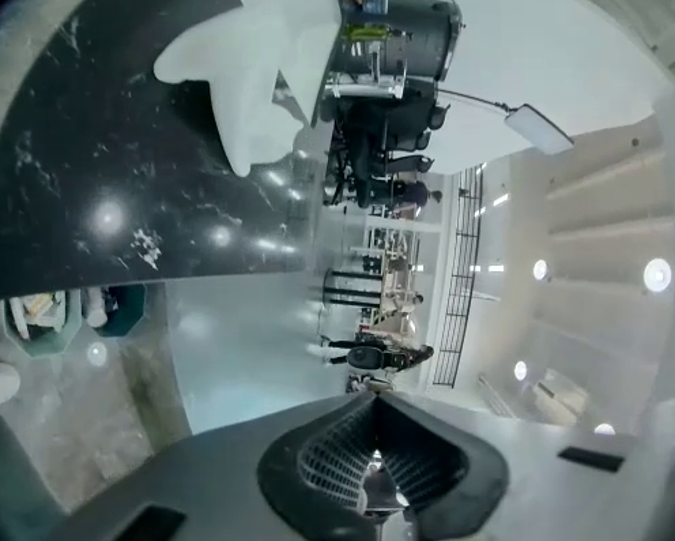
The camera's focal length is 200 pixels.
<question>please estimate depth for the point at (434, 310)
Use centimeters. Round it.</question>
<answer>628 cm</answer>
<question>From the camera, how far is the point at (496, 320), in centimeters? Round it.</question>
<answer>571 cm</answer>
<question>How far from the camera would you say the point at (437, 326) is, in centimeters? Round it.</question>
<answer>623 cm</answer>
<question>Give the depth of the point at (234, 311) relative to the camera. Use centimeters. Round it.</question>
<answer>101 cm</answer>
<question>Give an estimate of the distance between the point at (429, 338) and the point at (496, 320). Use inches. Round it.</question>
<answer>99 in</answer>
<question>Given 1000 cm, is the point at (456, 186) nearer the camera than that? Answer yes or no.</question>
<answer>Yes</answer>
